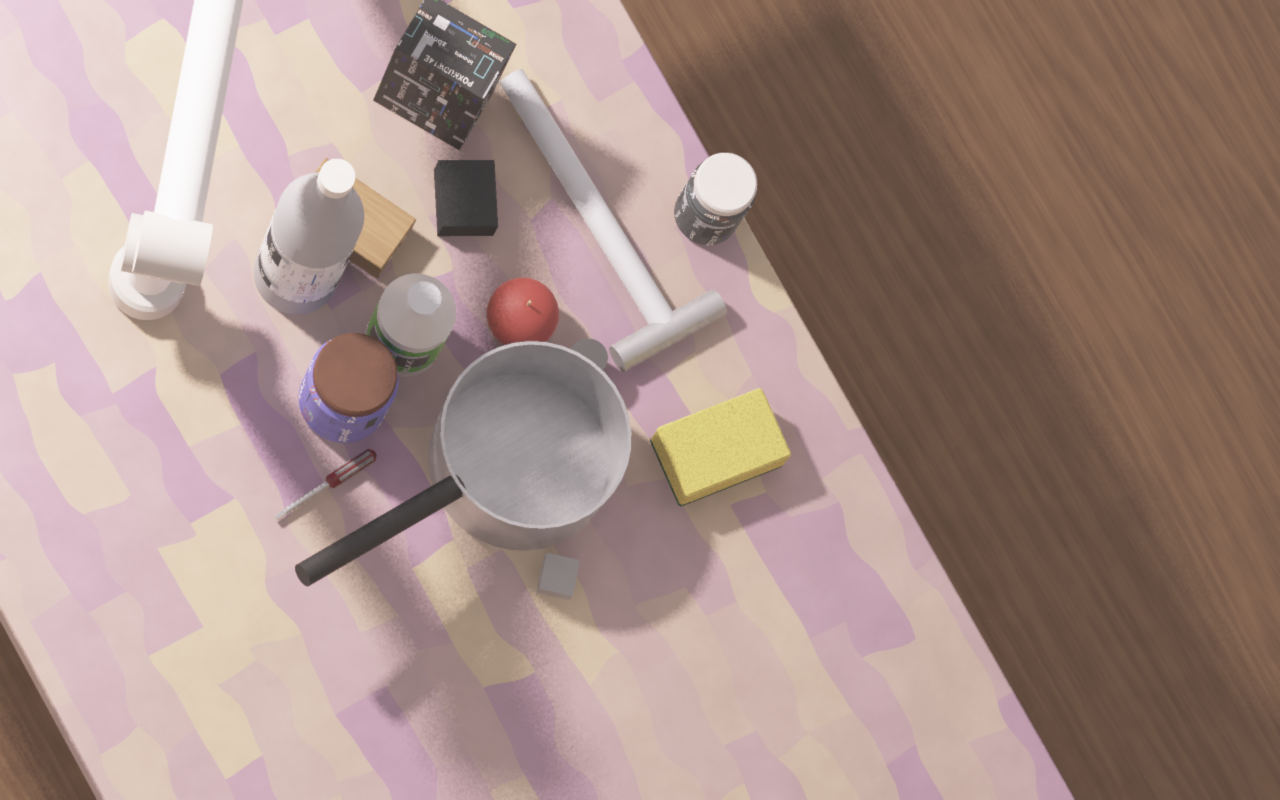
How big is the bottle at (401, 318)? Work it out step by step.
True span ≈ 6.7 cm
Endpoints: (377, 306), (444, 342)
Span in pixels = √((444 - 377)² + (342 - 306)²) = 76 px
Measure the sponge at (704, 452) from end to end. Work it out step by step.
True span ≈ 11.2 cm
Endpoints: (662, 469), (777, 424)
Span in pixels = √((777 - 662)² + (469 - 424)²) = 123 px
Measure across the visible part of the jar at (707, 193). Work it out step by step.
True span ≈ 6.0 cm
Endpoints: (688, 180), (743, 217)
Span in pixels = √((743 - 688)² + (217 - 180)²) = 66 px
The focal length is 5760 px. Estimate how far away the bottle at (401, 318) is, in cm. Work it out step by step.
Depth = focal length · true span / span in pixels = 5760 · 6.7 / 76 = 507.8 cm
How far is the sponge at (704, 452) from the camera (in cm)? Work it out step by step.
Depth = focal length · true span / span in pixels = 5760 · 11.2 / 123 = 524.5 cm
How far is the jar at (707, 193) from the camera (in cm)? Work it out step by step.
Depth = focal length · true span / span in pixels = 5760 · 6.0 / 66 = 523.6 cm
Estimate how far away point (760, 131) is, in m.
6.01
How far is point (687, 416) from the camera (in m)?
5.15
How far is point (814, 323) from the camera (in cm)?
596.6
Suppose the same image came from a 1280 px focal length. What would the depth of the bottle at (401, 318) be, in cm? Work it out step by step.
Depth = focal length · true span / span in pixels = 1280 · 6.7 / 76 = 112.8 cm
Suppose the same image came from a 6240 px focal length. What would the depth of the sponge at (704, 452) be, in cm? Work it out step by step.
Depth = focal length · true span / span in pixels = 6240 · 11.2 / 123 = 568.2 cm
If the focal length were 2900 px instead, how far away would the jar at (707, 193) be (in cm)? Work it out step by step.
Depth = focal length · true span / span in pixels = 2900 · 6.0 / 66 = 263.6 cm
